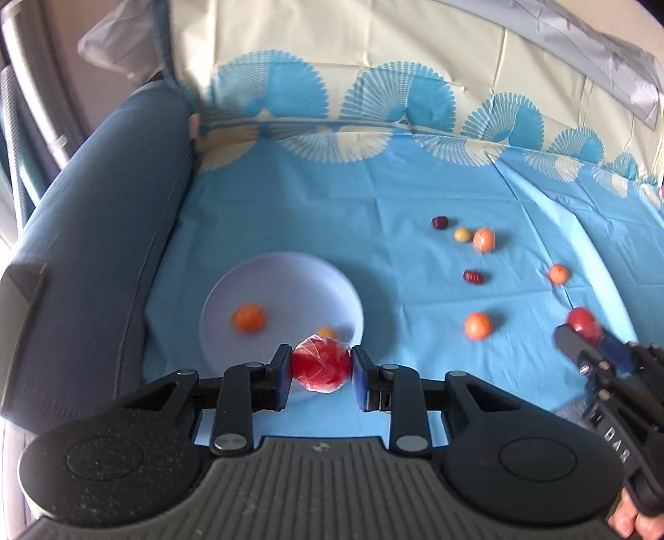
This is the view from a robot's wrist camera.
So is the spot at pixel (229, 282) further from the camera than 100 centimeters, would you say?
No
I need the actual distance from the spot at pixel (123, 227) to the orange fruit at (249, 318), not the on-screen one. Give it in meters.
Straight line: 0.212 meters.
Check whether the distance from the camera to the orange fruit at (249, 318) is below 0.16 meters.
No
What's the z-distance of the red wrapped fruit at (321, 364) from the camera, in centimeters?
Depth: 13.1 centimeters.
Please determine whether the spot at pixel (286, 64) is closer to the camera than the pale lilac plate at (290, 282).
No
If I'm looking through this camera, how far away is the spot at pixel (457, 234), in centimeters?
The camera is 46.9 centimeters from the spot at pixel (457, 234).
